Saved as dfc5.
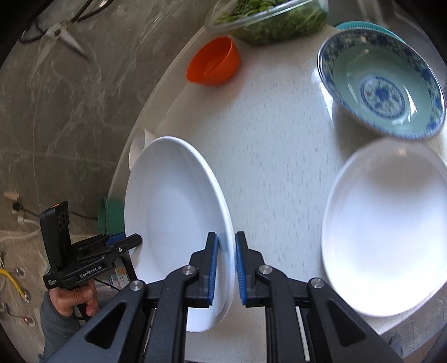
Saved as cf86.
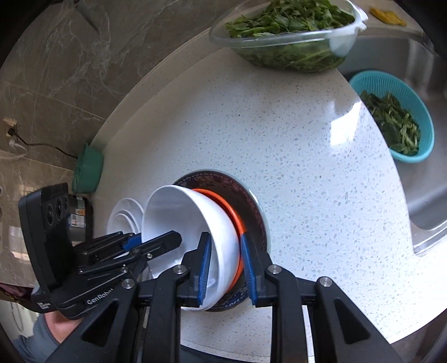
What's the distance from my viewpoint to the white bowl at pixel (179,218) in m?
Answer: About 0.181 m.
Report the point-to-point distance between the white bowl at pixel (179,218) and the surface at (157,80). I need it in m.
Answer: About 0.360 m.
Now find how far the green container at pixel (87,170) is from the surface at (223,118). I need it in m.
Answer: About 0.492 m.
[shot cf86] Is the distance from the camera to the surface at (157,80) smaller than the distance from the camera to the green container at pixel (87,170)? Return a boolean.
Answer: True
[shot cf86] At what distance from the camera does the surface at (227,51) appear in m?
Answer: About 0.276 m.
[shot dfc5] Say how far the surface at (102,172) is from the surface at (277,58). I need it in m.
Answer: About 0.579 m.
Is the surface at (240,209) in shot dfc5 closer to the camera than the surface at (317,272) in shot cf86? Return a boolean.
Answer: False
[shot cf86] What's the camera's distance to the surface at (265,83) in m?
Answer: About 0.218 m.
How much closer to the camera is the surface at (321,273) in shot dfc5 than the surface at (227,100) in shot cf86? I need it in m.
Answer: 0.096 m.
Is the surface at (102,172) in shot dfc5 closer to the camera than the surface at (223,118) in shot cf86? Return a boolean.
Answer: False
